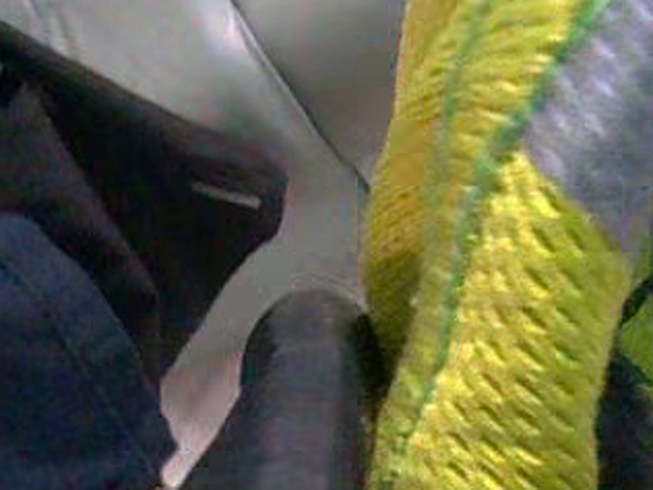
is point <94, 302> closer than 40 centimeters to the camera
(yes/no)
yes

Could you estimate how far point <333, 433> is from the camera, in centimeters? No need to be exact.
It's about 6 centimeters away.

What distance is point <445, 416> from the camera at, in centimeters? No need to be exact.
5 centimeters.

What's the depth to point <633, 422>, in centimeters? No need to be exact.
It's roughly 7 centimeters from the lens.

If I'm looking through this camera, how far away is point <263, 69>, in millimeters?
It's roughly 579 millimeters from the lens.

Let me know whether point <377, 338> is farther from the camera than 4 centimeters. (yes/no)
yes

